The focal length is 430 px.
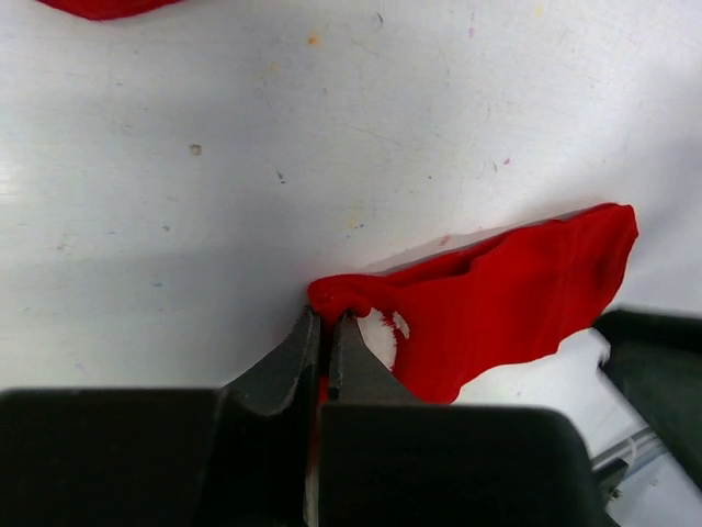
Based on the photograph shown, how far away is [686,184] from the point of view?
270 millimetres

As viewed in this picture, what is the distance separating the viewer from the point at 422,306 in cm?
17.2

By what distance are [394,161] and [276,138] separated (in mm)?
44

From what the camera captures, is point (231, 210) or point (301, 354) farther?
point (231, 210)

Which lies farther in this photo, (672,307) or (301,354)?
(672,307)

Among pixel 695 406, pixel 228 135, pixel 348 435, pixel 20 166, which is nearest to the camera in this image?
pixel 348 435

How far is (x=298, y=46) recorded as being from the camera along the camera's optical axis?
11.5 centimetres

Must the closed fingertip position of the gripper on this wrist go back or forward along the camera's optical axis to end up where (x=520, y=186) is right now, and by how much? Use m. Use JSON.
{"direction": "forward", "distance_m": 0.037}

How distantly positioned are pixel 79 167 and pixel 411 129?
0.324 feet

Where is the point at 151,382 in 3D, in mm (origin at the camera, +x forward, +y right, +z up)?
(135, -63, -37)

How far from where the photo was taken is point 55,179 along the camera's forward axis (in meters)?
0.10

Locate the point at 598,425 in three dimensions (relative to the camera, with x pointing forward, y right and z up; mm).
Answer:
(385, 226, -144)

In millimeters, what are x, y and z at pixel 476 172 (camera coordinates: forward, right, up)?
(170, 50, 37)

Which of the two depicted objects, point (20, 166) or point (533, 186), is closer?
point (20, 166)

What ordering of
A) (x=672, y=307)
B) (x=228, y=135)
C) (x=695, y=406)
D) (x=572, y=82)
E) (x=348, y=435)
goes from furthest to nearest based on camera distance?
(x=672, y=307), (x=572, y=82), (x=695, y=406), (x=228, y=135), (x=348, y=435)

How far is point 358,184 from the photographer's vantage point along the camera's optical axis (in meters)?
0.14

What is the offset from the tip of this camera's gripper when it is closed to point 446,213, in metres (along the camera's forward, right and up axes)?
(0.021, 0.045, 0.039)

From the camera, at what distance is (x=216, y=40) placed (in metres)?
0.10

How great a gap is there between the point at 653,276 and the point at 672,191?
0.226 ft

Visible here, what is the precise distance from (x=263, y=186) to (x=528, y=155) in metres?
0.12

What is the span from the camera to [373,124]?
13.7 centimetres

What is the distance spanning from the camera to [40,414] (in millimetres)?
33

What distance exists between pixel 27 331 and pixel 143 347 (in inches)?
1.15

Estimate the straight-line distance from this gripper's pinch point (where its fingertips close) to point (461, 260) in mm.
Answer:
65

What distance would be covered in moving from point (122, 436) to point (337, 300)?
0.381 ft

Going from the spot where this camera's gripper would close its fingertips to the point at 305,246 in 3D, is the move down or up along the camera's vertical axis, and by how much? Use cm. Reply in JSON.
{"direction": "up", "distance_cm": 2.4}

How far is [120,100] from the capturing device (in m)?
0.10
